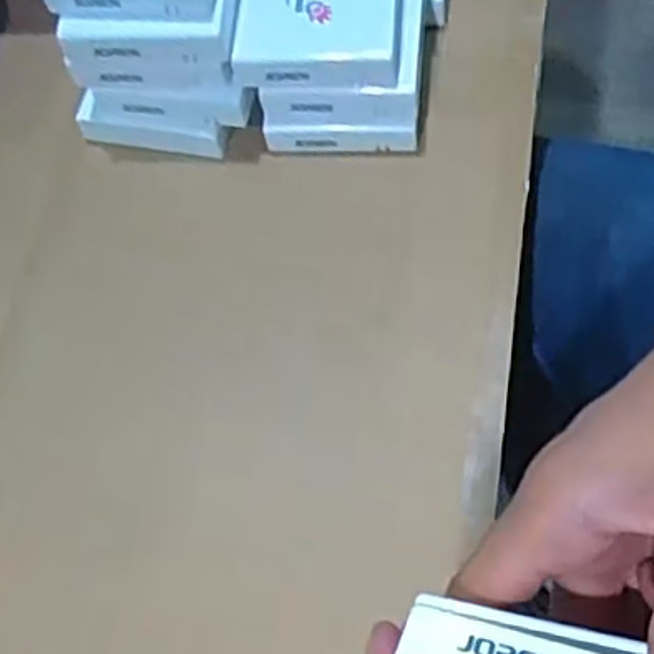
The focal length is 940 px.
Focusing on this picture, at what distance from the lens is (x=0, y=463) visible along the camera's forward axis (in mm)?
490

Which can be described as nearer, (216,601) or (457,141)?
(216,601)

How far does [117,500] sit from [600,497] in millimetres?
314

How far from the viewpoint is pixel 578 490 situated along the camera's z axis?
8.94 inches

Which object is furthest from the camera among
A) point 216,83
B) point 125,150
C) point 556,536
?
point 125,150

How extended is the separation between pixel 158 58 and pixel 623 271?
0.907 feet

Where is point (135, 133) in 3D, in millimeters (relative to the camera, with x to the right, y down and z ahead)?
(-108, -110, 542)

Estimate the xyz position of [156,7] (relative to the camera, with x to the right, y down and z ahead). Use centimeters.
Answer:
(-8.4, -15.8, 47.4)

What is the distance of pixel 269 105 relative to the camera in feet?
1.70

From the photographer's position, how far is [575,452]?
0.23m

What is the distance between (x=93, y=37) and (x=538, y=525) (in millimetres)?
363

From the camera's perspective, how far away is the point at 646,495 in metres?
0.22

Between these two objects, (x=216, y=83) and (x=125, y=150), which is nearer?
(x=216, y=83)

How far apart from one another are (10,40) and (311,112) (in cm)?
21.1

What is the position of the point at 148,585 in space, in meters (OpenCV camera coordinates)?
(-0.088, 0.127, 0.464)

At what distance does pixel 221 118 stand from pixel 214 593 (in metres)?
0.25

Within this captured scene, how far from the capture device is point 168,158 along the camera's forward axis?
0.55 metres

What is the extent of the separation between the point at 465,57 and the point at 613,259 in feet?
0.50

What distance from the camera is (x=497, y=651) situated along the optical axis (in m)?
0.24

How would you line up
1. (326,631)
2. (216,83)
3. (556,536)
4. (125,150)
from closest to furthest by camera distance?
(556,536), (326,631), (216,83), (125,150)

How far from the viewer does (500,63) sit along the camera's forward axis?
0.57 m

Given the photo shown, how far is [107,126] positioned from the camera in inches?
21.39

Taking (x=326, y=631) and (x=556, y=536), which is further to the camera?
(x=326, y=631)
